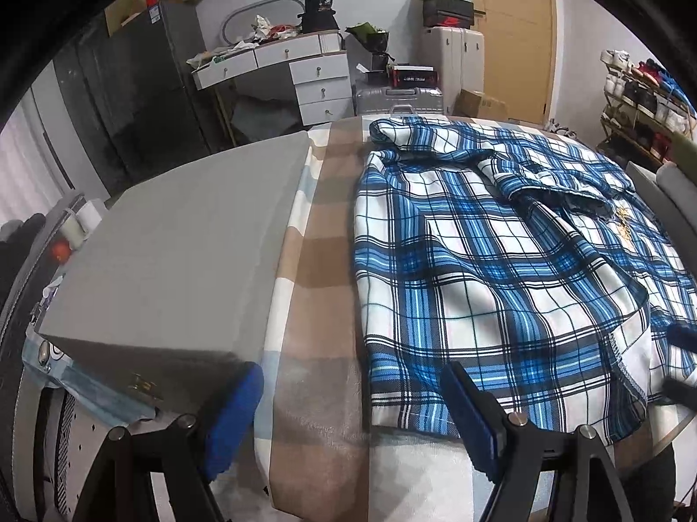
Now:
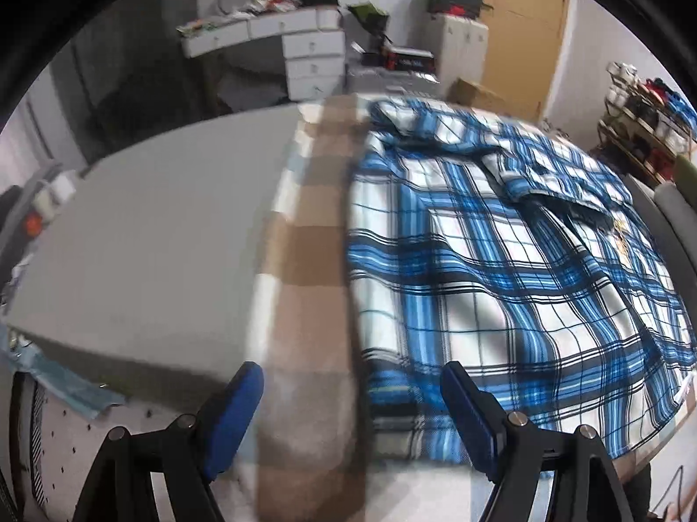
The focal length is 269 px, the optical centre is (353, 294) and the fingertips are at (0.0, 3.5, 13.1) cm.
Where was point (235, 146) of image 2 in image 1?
[251, 172]
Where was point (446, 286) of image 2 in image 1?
[439, 278]
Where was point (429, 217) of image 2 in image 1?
[424, 220]
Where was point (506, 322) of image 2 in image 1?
[498, 307]
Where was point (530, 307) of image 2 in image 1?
[523, 292]
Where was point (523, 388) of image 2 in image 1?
[519, 367]
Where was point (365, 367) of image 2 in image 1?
[365, 351]
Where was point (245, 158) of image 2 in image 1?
[261, 182]
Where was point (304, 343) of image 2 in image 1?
[316, 334]
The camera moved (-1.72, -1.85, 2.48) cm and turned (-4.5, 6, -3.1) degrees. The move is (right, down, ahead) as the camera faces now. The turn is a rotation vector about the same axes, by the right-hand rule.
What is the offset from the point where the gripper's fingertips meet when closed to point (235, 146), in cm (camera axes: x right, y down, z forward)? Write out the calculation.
In image 1: (251, 172)
Lens distortion: too large to triangulate
Estimated depth ≈ 24.6 cm
Right of the camera ≈ -13.2 cm
Down from the camera ≈ -16.6 cm
Offset = (right, down, depth) - fingertips = (-13.2, -16.6, 24.6) - (0.0, 3.5, 13.1) = (-13.2, -20.1, 11.5) cm
If I closed now, would that point be between the fingertips? no
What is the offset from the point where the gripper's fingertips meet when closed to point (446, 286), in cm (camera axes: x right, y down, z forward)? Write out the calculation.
In image 1: (439, 278)
Lens distortion: small
Without the rotation = (439, 278) rotated by (4.5, -6, 3.1) degrees = (411, 261)
Disparity in x = 411 - 446 = -35 px
Pixels from centre = 411 - 353 = 58 px
Depth = (focal length × move right - pixels from centre × move ahead) / disparity = (269 × (-1.72) - 58 × 2.48) / (-35) = (-462.68 - 143.84) / (-35) = -606.52 / (-35) = 17.3 cm
Right of the camera ≈ 6.3 cm
Down from the camera ≈ -0.5 cm
Offset = (right, down, depth) - fingertips = (6.3, -0.5, 17.3) - (0.0, 3.5, 13.1) = (6.3, -4.0, 4.2) cm
If I closed now, would that point be between the fingertips? no
